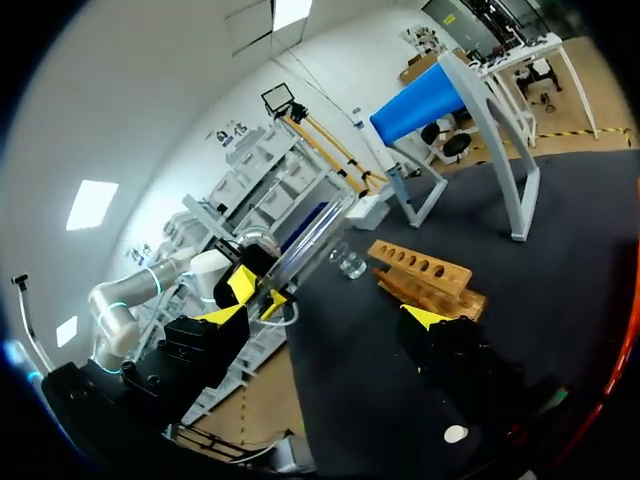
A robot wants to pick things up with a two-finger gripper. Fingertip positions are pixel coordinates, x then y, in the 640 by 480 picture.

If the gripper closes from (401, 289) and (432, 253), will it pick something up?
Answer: Yes

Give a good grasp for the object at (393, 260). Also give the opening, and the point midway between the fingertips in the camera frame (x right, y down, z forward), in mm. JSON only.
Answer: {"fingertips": [[399, 289], [425, 250]], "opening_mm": 79, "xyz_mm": [143, 59, 316]}

